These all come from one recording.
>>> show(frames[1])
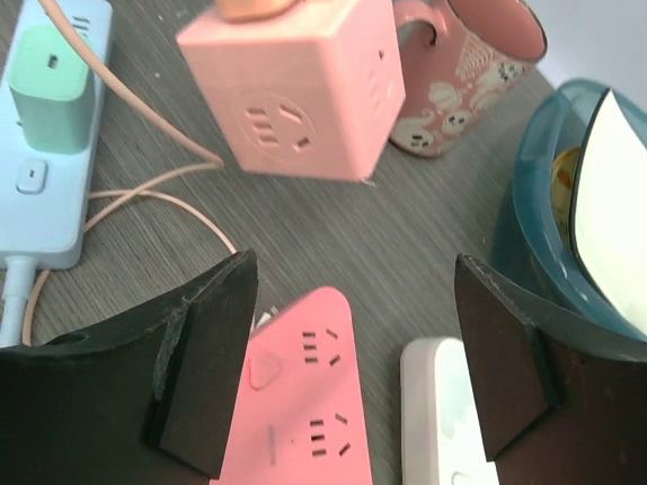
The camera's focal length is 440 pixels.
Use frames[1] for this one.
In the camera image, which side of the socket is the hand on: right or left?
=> right
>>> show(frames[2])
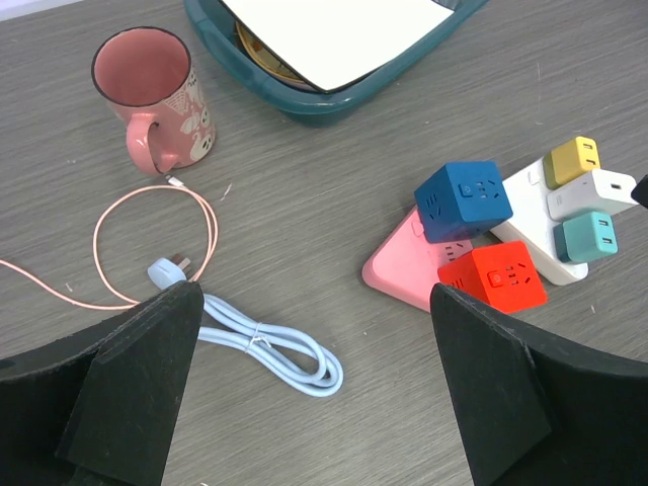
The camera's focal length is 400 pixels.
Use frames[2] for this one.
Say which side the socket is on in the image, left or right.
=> right
